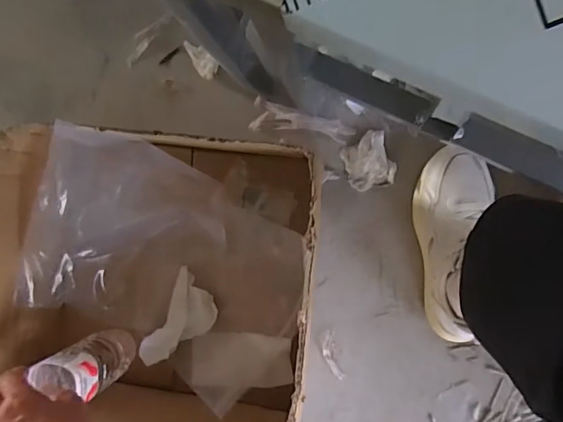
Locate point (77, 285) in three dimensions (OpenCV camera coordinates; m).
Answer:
(-0.282, 0.103, 0.643)

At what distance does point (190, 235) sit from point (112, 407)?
0.235 metres

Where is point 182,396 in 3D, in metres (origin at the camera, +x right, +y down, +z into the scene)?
(-0.130, 0.243, 0.608)

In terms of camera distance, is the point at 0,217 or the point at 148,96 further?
the point at 148,96

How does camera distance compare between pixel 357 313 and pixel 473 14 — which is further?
pixel 357 313

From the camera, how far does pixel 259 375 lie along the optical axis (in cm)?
64.1

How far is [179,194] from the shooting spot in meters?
0.608

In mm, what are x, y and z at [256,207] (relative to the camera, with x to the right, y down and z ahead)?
(-34, -5, 641)

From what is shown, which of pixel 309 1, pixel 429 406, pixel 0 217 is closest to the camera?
pixel 309 1

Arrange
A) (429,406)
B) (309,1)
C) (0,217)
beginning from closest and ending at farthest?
1. (309,1)
2. (0,217)
3. (429,406)

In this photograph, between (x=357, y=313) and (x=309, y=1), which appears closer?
(x=309, y=1)

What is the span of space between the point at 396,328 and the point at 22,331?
1.684ft

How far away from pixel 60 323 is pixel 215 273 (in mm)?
252

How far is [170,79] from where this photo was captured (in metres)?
0.666

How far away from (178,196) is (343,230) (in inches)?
9.10

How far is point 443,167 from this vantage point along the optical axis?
59.6cm

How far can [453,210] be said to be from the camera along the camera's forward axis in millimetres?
562

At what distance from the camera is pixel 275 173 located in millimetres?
624

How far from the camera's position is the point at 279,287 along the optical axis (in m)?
0.632

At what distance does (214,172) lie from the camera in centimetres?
65.3

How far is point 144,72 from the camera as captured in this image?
0.666 metres

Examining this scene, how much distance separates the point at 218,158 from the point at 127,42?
0.706 ft

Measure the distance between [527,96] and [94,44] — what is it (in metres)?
0.632
